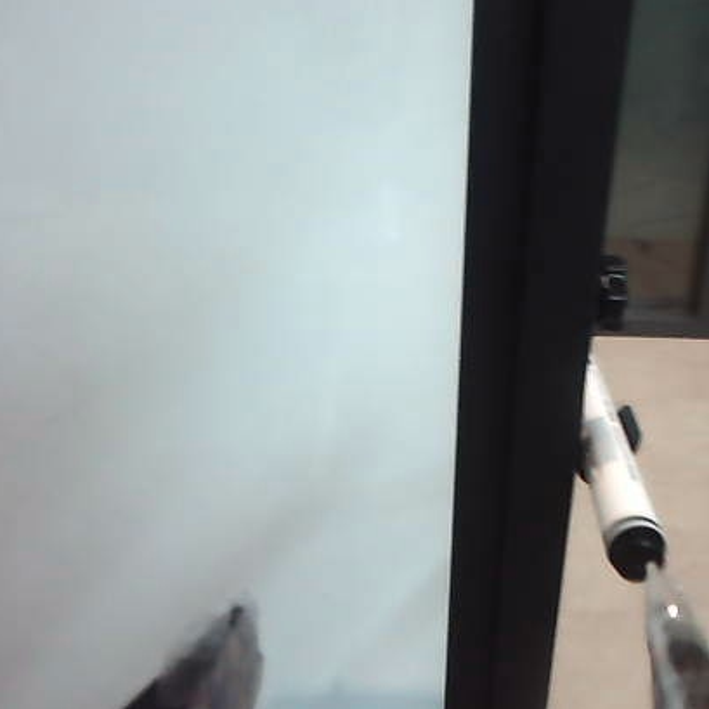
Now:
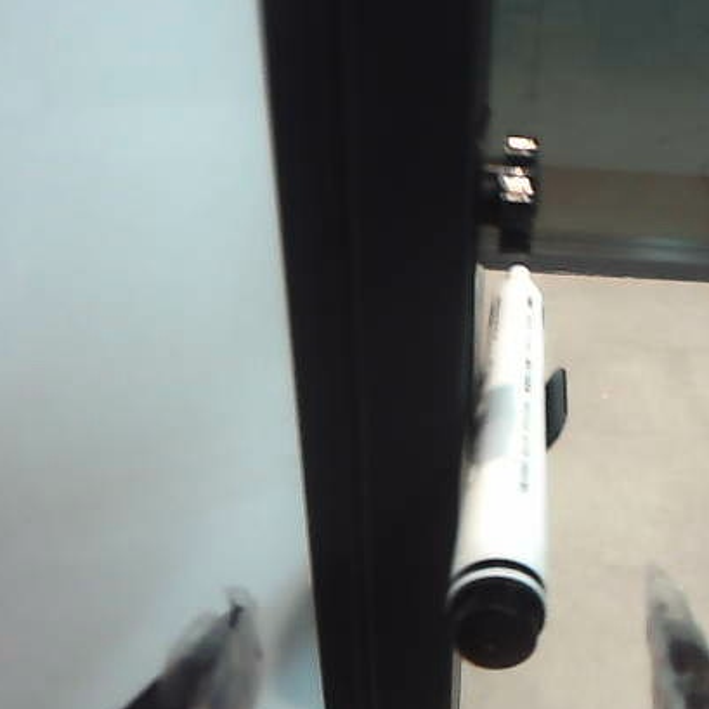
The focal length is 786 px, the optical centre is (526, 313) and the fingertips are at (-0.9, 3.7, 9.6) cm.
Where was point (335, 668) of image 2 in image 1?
[460, 644]
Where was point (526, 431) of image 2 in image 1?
[621, 444]
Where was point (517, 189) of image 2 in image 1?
[615, 289]
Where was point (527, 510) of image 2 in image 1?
[639, 491]
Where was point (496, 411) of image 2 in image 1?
[599, 434]
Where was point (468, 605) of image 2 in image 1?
[623, 543]
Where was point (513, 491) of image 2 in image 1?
[629, 479]
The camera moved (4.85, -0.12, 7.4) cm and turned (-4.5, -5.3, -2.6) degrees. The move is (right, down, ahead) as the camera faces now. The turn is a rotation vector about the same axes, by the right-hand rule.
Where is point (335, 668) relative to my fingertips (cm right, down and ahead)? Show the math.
Match in image 1: (460, 644)
Lens distortion: small
Without the rotation = (460, 644) rotated by (4.5, 5.3, 2.6) degrees = (521, 571)
Parallax in x = 521 - 335 = 186 px
Pixels from centre = 521 - 526 = -5 px
Depth = (focal length * move right - pixels from centre * move ahead) / parallax = (786 * 4.85 - (-5) * 7.4) / 186 = (3812.1 - (-37)) / 186 = 3849.1 / 186 = 20.7 cm
Right of the camera = (x - centre x) * depth / focal length = (335 - 526) * 20.7 / 786 = -5.0 cm
Down from the camera = (y - centre y) * depth / focal length = (668 - 313) * 20.7 / 786 = 9.3 cm
From the fingertips = (right, down, depth) - fingertips = (-5.0, 9.3, 20.7) - (-0.9, 3.7, 9.6) = (-4.1, 5.6, 11.1) cm
Would the fingertips close on that exact spot? no
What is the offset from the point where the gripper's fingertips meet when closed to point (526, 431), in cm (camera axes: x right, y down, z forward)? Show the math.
Match in image 1: (621, 444)
Lens distortion: small
Without the rotation = (621, 444) rotated by (4.5, 5.3, 2.6) degrees = (690, 389)
Parallax in x = 690 - 526 = 164 px
Pixels from centre = 690 - 526 = 164 px
Depth = (focal length * move right - pixels from centre * move ahead) / parallax = (786 * 4.85 - 164 * 7.4) / 164 = (3812.1 - 1213.6) / 164 = 2598.5 / 164 = 15.8 cm
Right of the camera = (x - centre x) * depth / focal length = (526 - 526) * 15.8 / 786 = 0.0 cm
Down from the camera = (y - centre y) * depth / focal length = (431 - 313) * 15.8 / 786 = 2.4 cm
From the fingertips = (right, down, depth) - fingertips = (0.0, 2.4, 15.8) - (-0.9, 3.7, 9.6) = (0.9, -1.3, 6.2) cm
Would the fingertips close on that exact spot? no
